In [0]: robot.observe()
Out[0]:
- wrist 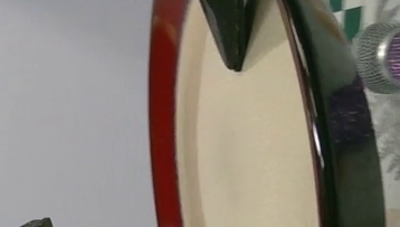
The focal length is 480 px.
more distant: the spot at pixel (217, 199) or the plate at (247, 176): The spot at pixel (217, 199).
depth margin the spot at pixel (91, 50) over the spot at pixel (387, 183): 35cm.
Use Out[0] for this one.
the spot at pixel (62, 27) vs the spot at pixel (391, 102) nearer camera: The spot at pixel (391, 102).
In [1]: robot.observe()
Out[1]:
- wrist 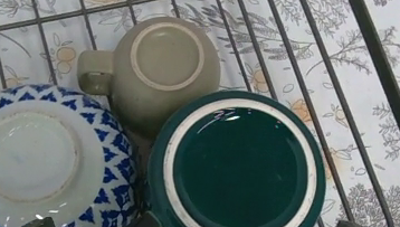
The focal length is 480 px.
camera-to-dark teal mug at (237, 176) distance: 21cm.
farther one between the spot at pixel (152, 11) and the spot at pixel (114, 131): The spot at pixel (152, 11).
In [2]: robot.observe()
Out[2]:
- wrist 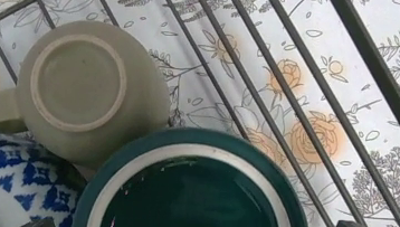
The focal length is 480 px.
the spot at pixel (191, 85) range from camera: 28cm.
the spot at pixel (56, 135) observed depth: 20cm.
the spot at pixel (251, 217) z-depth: 16cm.
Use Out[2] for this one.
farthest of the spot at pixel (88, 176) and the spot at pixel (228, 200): The spot at pixel (88, 176).
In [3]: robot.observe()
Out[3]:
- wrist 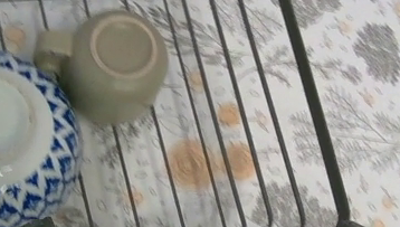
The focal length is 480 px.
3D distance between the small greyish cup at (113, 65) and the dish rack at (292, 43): 18cm.
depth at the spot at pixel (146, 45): 29cm.
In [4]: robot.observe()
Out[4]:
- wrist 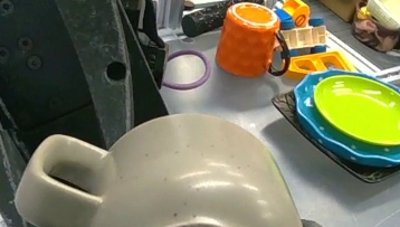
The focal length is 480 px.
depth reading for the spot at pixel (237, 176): 12cm.
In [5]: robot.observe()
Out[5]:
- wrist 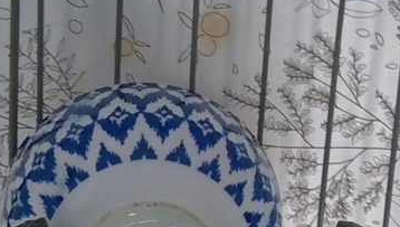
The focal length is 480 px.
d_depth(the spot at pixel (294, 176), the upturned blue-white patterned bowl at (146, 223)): 9cm.
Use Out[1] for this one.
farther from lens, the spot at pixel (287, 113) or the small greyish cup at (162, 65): The small greyish cup at (162, 65).
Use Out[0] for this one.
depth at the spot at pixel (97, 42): 72cm.
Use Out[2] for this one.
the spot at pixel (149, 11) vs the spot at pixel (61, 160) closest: The spot at pixel (61, 160).
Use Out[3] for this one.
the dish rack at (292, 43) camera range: 41cm.
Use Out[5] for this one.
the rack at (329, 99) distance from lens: 23cm.
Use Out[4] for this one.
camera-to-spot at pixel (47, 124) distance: 19cm.
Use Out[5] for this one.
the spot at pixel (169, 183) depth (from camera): 14cm.
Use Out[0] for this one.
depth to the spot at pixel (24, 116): 69cm.
